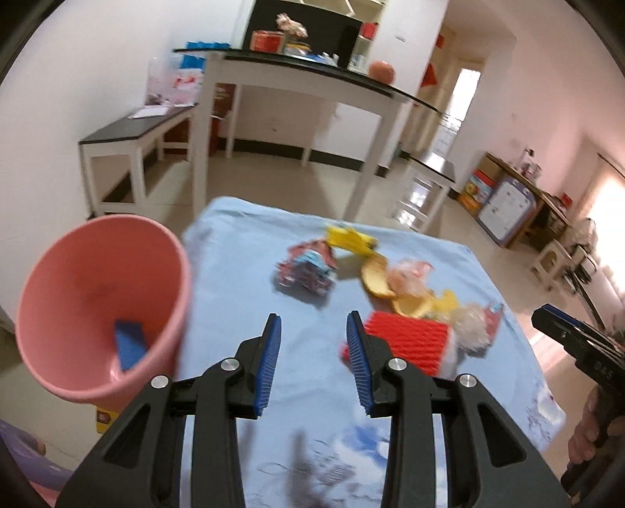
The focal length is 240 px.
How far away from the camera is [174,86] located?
3.551 ft

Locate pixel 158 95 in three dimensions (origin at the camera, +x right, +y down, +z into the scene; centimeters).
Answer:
(-96.2, -100.3, 99.5)

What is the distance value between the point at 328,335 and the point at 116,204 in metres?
1.082

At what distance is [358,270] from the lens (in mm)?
319

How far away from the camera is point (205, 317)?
203mm

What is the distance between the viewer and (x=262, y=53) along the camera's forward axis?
0.423 m

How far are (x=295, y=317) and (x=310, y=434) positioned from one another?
120mm

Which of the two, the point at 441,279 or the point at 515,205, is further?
the point at 515,205

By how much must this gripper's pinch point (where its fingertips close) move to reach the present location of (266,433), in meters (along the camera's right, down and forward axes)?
(-0.037, 0.103, 0.017)

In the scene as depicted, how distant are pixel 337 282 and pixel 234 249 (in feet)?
0.433

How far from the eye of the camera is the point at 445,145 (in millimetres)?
2607

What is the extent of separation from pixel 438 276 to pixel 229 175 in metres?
1.429

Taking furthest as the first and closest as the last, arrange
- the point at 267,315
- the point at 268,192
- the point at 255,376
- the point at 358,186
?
the point at 268,192, the point at 358,186, the point at 267,315, the point at 255,376

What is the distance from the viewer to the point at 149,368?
0.128 metres

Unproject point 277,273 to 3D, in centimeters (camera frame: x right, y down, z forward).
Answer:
(-4.2, 1.9, 27.7)

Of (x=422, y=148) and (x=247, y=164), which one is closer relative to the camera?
(x=247, y=164)

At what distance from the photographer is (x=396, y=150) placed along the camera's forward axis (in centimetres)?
275.8

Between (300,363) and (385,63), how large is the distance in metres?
0.724

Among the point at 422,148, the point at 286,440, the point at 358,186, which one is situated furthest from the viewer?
the point at 422,148

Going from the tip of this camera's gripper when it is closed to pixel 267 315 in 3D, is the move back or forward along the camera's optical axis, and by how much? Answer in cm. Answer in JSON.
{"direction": "forward", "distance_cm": 10.2}

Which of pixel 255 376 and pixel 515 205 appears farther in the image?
pixel 515 205

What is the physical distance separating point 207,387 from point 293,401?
140mm

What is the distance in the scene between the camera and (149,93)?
3.088 ft

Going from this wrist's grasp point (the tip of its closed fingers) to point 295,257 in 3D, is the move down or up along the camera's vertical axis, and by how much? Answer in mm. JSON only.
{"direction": "up", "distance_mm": 35}

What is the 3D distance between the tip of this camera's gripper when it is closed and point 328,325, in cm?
12.1

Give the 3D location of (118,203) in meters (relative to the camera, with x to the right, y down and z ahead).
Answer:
(-0.860, -0.235, 0.779)

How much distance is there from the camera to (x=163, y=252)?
229 mm
